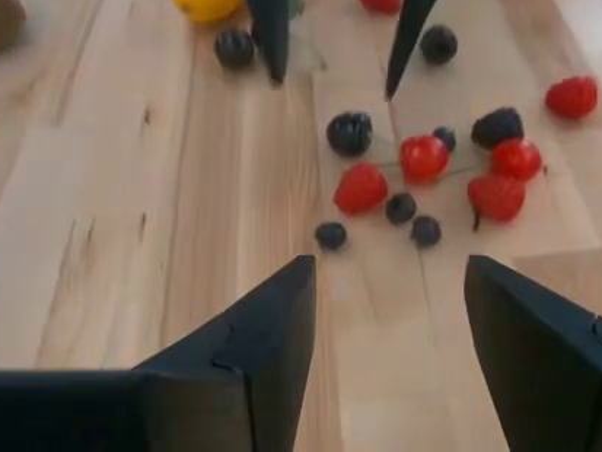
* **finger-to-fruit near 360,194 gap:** 12.2cm.
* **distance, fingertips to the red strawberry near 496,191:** 13.0cm.
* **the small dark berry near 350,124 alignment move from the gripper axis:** Left: 1.3cm; up: 0.5cm.
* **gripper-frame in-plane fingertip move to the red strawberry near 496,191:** Right: 5.6cm; down: 2.0cm.
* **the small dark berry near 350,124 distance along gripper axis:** 14.9cm.
